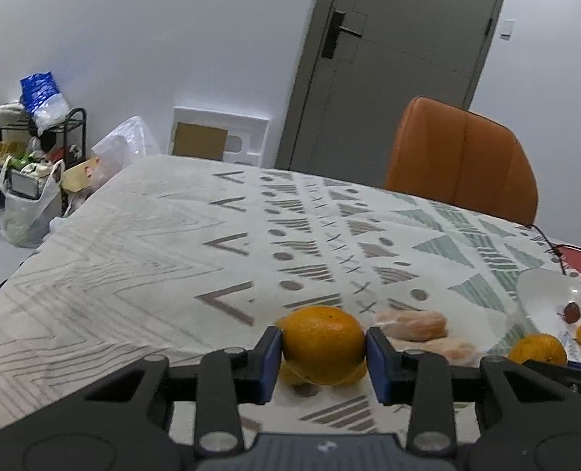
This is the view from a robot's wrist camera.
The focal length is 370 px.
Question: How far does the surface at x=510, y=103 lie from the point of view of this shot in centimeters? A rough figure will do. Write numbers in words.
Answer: One hundred thirty-one centimetres

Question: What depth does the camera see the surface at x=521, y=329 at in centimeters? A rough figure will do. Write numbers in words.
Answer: Twenty-nine centimetres

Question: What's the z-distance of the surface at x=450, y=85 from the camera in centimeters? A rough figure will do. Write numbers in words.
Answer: One hundred fifty-seven centimetres

